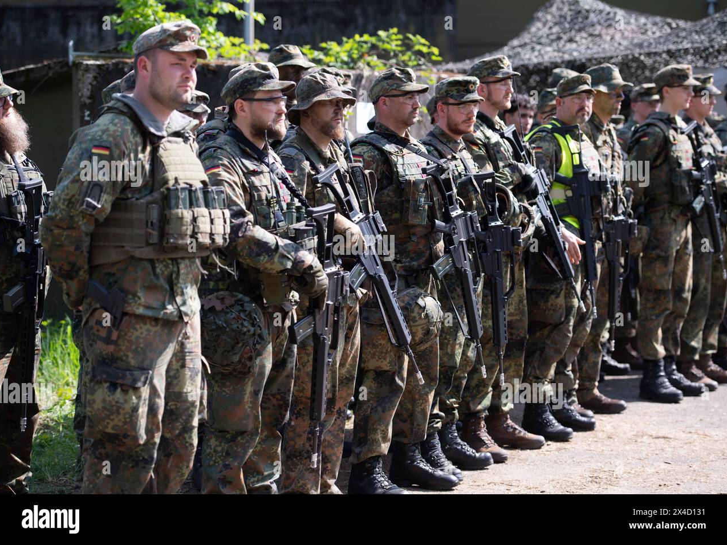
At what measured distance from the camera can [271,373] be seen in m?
5.02

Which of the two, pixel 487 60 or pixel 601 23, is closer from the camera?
pixel 487 60

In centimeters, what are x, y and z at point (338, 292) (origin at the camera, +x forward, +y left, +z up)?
(508, 13, -11)

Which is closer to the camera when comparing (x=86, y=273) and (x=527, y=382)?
(x=86, y=273)

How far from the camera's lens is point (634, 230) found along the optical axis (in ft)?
27.0

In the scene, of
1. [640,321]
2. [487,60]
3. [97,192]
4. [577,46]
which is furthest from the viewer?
[577,46]

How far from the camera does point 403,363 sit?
5820 mm

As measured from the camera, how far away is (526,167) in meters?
7.02

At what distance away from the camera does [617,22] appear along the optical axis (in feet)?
49.7

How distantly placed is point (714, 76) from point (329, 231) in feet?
30.6

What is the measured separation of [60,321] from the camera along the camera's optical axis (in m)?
9.34

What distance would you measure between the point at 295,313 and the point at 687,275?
5120 mm

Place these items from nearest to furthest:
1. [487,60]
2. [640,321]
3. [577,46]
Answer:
1. [487,60]
2. [640,321]
3. [577,46]

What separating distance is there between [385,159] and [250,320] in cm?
172

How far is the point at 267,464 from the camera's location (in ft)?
16.5

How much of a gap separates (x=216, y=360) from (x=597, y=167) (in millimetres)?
4297

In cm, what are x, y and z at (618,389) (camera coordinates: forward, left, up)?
(935, -244, -112)

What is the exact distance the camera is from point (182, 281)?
4.22m

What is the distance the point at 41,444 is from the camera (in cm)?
679

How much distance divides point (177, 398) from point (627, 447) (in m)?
4.14

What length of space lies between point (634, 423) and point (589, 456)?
1.17m

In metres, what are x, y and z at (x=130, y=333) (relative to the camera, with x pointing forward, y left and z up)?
(4.06, 0.97, -0.25)

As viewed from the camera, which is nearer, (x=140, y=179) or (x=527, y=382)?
(x=140, y=179)
